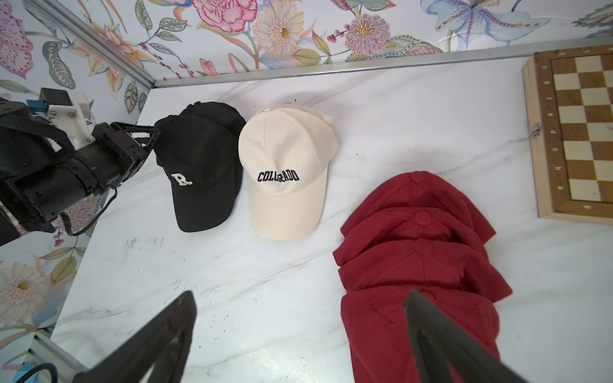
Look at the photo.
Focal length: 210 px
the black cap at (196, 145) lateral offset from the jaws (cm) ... left by 19.9
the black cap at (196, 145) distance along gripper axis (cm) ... 33.3
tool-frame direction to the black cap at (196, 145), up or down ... down
